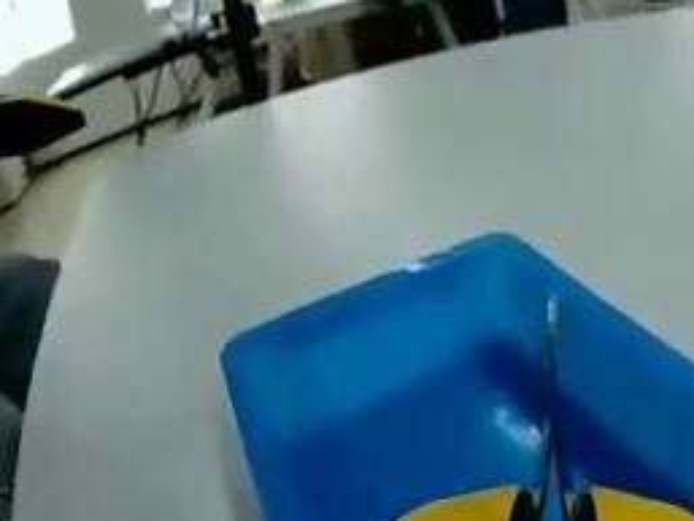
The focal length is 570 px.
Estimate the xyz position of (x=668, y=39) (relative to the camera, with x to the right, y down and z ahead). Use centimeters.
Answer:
(43.0, -31.1, 65.3)

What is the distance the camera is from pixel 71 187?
342.0 centimetres

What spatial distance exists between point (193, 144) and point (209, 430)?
475mm

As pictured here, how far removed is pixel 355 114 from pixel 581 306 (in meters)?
0.46

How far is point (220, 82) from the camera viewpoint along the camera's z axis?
2270 millimetres

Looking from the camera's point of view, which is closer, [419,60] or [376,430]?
[376,430]

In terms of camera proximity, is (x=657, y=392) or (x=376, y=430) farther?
(x=376, y=430)

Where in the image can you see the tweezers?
(552, 352)

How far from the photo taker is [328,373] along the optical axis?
0.22m

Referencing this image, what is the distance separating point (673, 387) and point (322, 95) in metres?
0.62

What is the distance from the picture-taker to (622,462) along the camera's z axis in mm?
166

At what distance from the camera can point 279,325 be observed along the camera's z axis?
8.30 inches

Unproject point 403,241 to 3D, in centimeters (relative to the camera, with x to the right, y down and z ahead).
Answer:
(3.4, -1.1, 34.6)

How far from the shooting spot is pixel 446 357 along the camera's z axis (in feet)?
0.76

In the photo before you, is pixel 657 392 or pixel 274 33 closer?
pixel 657 392

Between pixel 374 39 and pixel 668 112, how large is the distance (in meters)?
2.39

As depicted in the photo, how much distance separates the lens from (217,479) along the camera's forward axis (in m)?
0.22

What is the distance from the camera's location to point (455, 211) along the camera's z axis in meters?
0.36
